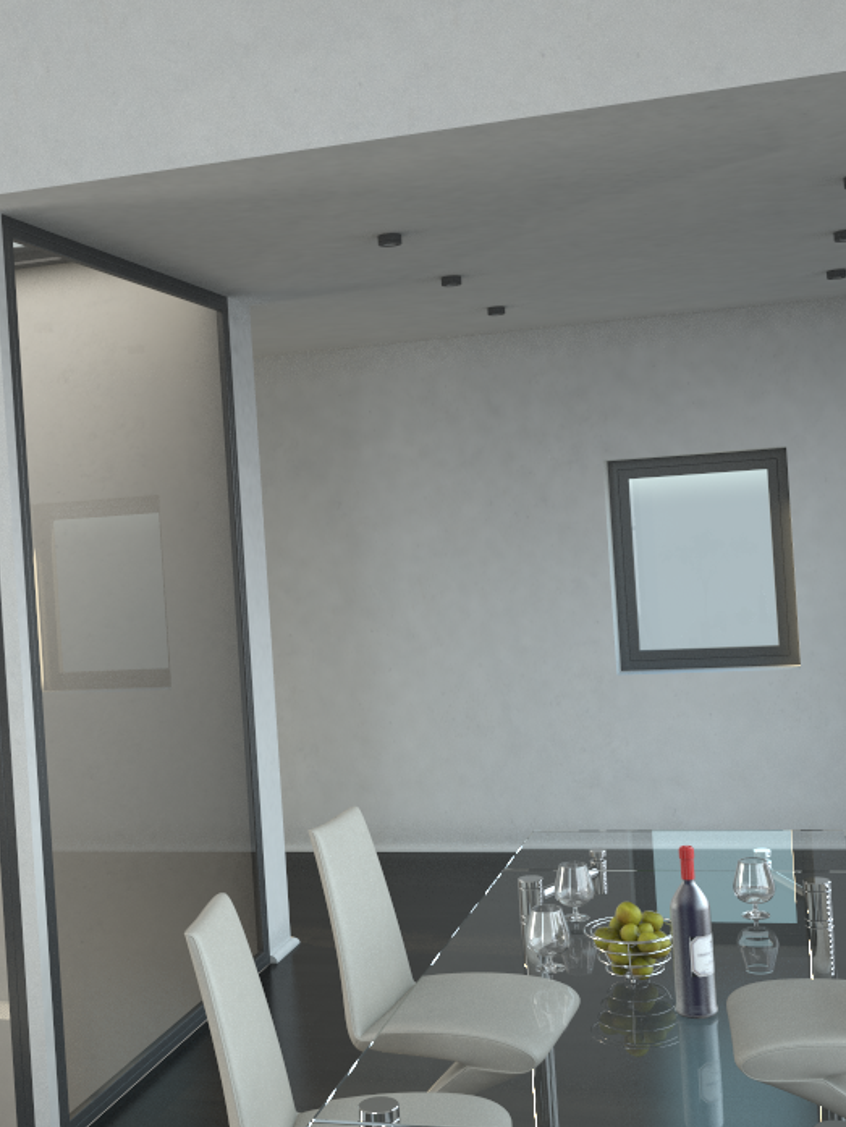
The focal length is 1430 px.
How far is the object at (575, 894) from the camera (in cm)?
352.5
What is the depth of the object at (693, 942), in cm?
280.5
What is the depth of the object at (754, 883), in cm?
344.9
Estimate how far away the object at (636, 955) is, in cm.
303.0
